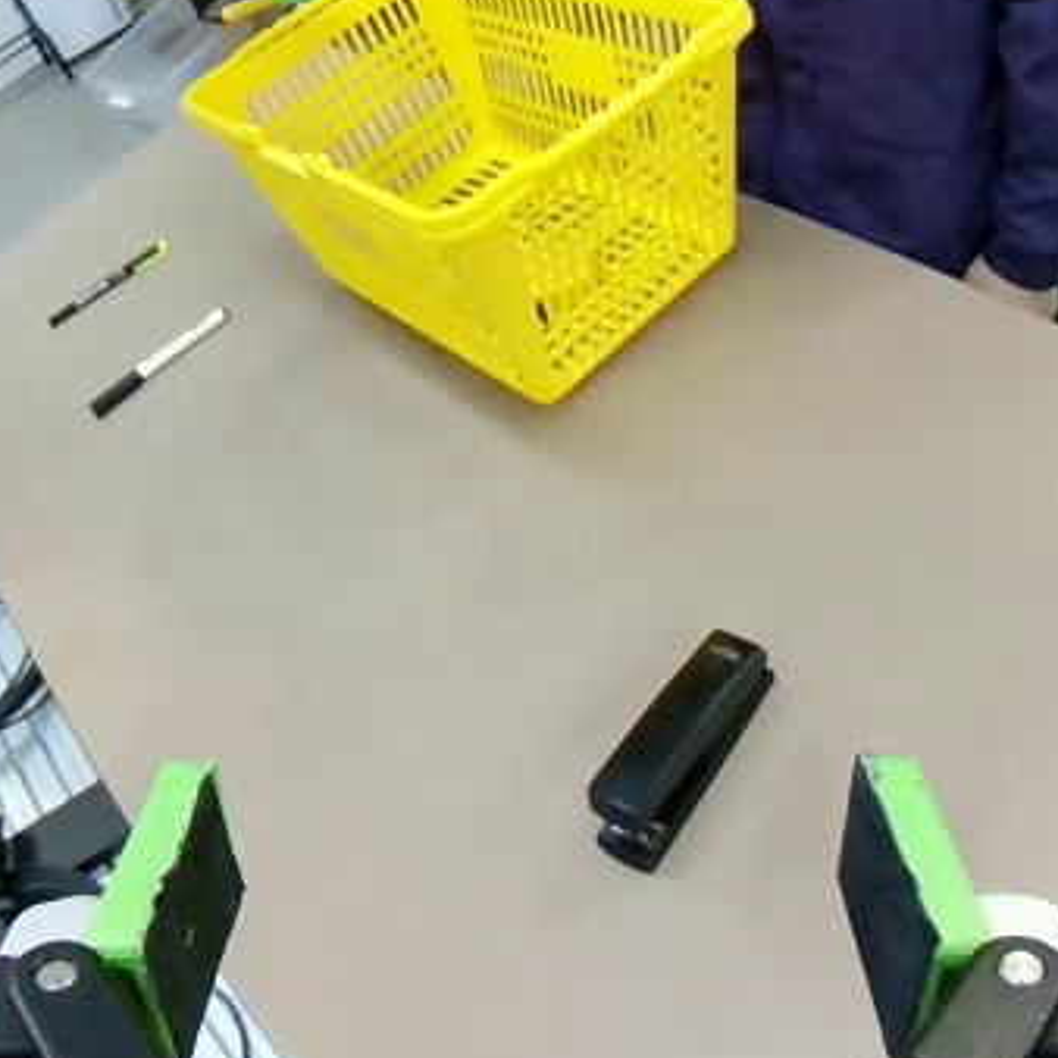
To end up at the black stapler, should the basket at column 493, row 129 be nudged left or right?
1. left
2. right
2
From the camera's point of view, does the black stapler need to move closer or farther to get to the basket at column 493, row 129?
1. farther
2. closer
1
To get to the basket at column 493, row 129, does the black stapler need to travel up or down in the frame?
1. up
2. down
1
